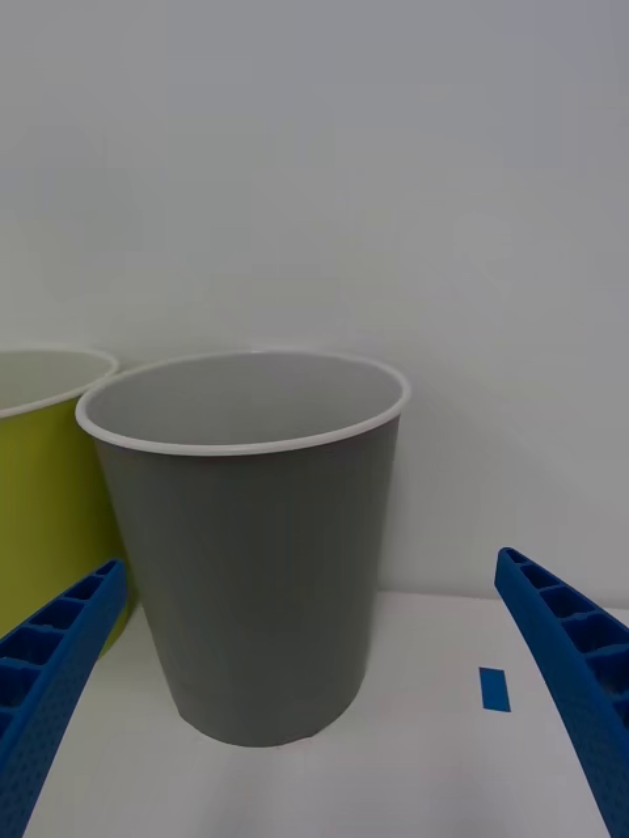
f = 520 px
Query: Check whether the width of the gray bin at x=264, y=563 is under 7.5 cm. Write 1 for yes and 0 for no.
Result: 0
Query: Point to the light green bin, then give the depth in centimetres.
Result: x=39, y=511, 33.6 cm
